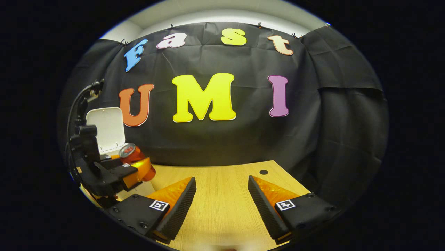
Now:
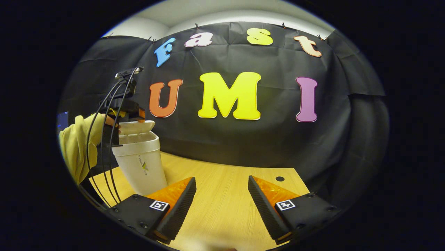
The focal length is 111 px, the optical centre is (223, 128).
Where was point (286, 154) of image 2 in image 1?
[264, 148]
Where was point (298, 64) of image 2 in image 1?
[269, 63]
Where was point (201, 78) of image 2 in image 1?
[173, 81]
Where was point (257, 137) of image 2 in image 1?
[234, 136]
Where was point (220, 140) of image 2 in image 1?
[198, 143]
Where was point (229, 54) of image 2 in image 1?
[202, 55]
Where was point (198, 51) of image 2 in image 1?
[170, 53]
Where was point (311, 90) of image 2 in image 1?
[282, 87]
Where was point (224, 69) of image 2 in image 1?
[197, 71]
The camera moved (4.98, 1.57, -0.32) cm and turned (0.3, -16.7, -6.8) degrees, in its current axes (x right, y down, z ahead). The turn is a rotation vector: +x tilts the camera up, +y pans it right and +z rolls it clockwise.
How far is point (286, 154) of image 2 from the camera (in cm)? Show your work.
Match in image 1: (264, 148)
Lens distortion: too large to triangulate
Depth by eye ≈ 58.2 cm
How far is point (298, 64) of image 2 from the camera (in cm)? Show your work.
Match in image 1: (269, 63)
Lens distortion: too large to triangulate
Depth by eye ≈ 45.1 cm
